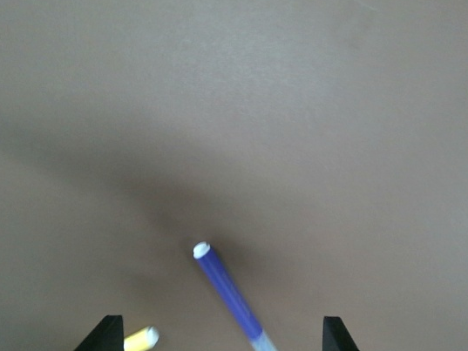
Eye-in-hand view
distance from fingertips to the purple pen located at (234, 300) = 12.0 cm
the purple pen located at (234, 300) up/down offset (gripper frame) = down: 3.5 cm
